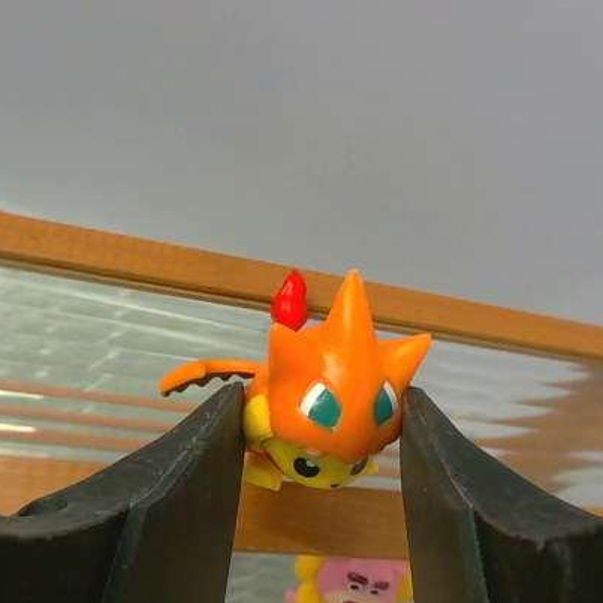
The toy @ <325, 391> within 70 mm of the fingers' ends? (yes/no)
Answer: Yes.
